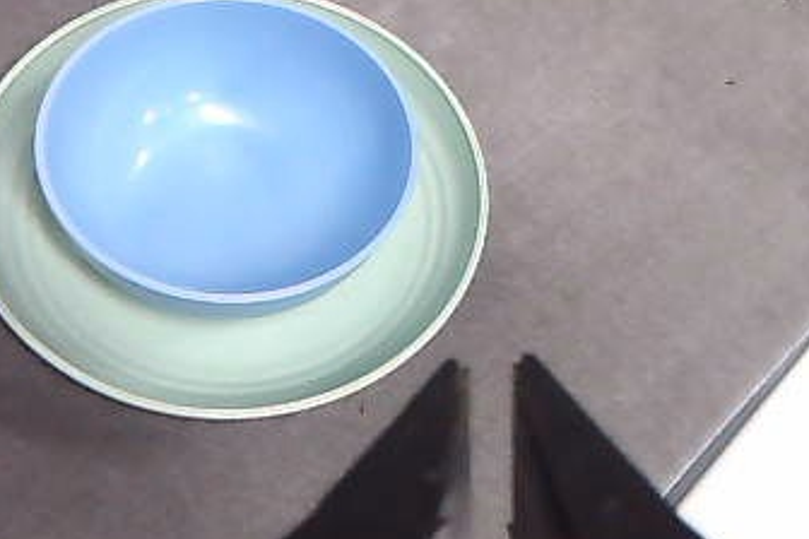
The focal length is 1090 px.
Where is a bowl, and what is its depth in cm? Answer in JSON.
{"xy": [225, 145], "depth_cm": 46.8}
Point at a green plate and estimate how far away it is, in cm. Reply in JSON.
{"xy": [172, 357], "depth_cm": 40.5}
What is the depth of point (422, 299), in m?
0.433
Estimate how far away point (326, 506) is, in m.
0.089
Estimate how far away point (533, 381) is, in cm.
11.8
